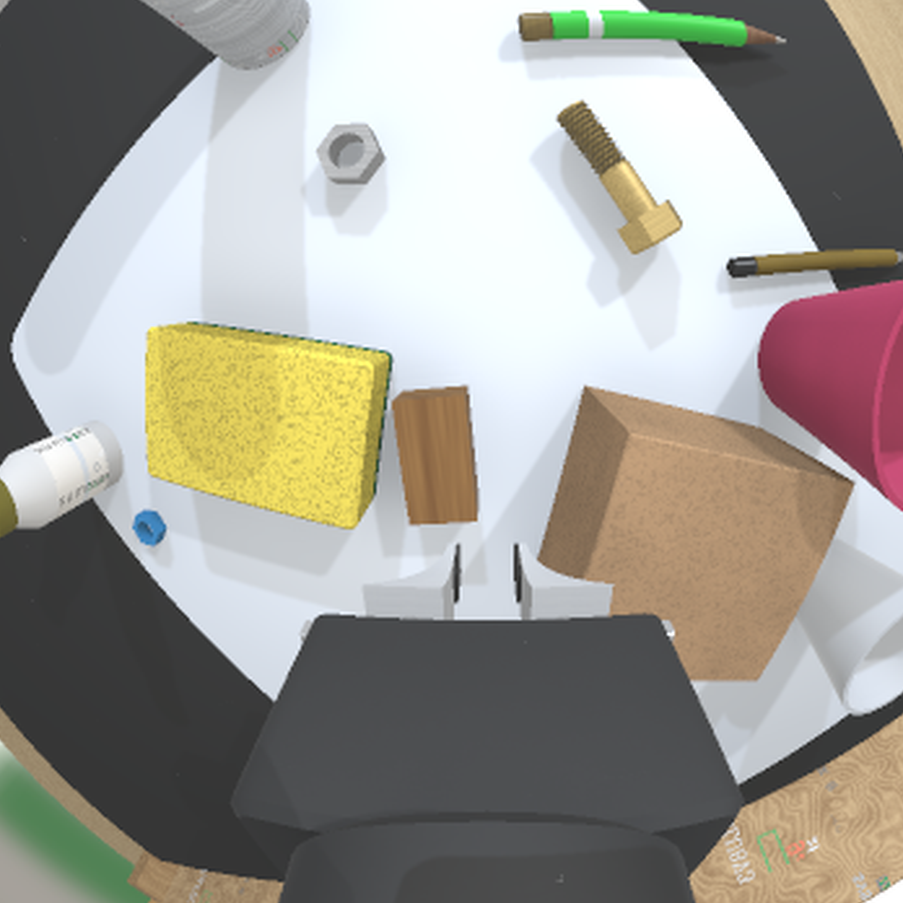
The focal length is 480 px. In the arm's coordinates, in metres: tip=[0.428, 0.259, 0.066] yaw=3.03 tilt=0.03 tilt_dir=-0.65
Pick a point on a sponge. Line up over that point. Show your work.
Sponge: at (265, 419)
Where the gripper would land: (491, 473)
Gap right in the image ≈ -0.094 m
Gap up in the image ≈ 0.036 m
Image right, in the arm's axes = (cos(yaw), sin(yaw)) = (cos(3.03), sin(3.03)) = (-0.994, 0.111)
Image up, in the arm's axes = (-sin(yaw), cos(yaw)) = (-0.111, -0.994)
Move = gap right × image right + gap up × image up = -0.094 × (-0.994, 0.111) + 0.036 × (-0.111, -0.994) = (0.089, -0.046) m
Goal = tip + move = (0.428, 0.259) + (0.089, -0.046) = (0.517, 0.213) m
Length of the move = √(0.089² + (-0.046)²) = 0.100 m
Lined up before moving (within 0.02 m)? 0.100 ≥ 0.02, so no
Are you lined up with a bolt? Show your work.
Bolt: at (621, 180)
Where the gripper would land: (491, 473)
Gap right in the image ≈ 0.054 m
Gap up in the image ≈ 0.133 m
Image right, in the arm's axes = (cos(yaw), sin(yaw)) = (cos(3.03), sin(3.03)) = (-0.994, 0.111)
Image up, in the arm's axes = (-sin(yaw), cos(yaw)) = (-0.111, -0.994)
Move = gap right × image right + gap up × image up = 0.054 × (-0.994, 0.111) + 0.133 × (-0.111, -0.994) = (-0.068, -0.126) m
Goal = tip + move = (0.428, 0.259) + (-0.068, -0.126) = (0.360, 0.133) m
Length of the move = √((-0.068)² + (-0.126)²) = 0.143 m
Lined up (within 0.02 m)? 0.143 ≥ 0.02, so no
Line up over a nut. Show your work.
Nut: at (341, 144)
Where the gripper would land: (491, 473)
Gap right in the image ≈ -0.068 m
Gap up in the image ≈ 0.156 m
Image right, in the arm's axes = (cos(yaw), sin(yaw)) = (cos(3.03), sin(3.03)) = (-0.994, 0.111)
Image up, in the arm's axes = (-sin(yaw), cos(yaw)) = (-0.111, -0.994)
Move = gap right × image right + gap up × image up = -0.068 × (-0.994, 0.111) + 0.156 × (-0.111, -0.994) = (0.050, -0.163) m
Goal = tip + move = (0.428, 0.259) + (0.050, -0.163) = (0.478, 0.096) m
Length of the move = √(0.050² + (-0.163)²) = 0.170 m
Lined up before moving (within 0.02 m)? 0.170 ≥ 0.02, so no
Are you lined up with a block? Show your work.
Block: at (437, 455)
Where the gripper would land: (491, 473)
Gap right in the image ≈ -0.022 m
Gap up in the image ≈ 0.017 m
Image right, in the arm's axes = (cos(yaw), sin(yaw)) = (cos(3.03), sin(3.03)) = (-0.994, 0.111)
Image up, in the arm's axes = (-sin(yaw), cos(yaw)) = (-0.111, -0.994)
Move = gap right × image right + gap up × image up = -0.022 × (-0.994, 0.111) + 0.017 × (-0.111, -0.994) = (0.020, -0.019) m
Goal = tip + move = (0.428, 0.259) + (0.020, -0.019) = (0.448, 0.240) m
Length of the move = √(0.020² + (-0.019)²) = 0.028 m
Lined up (within 0.02 m)? 0.028 ≥ 0.02, so no
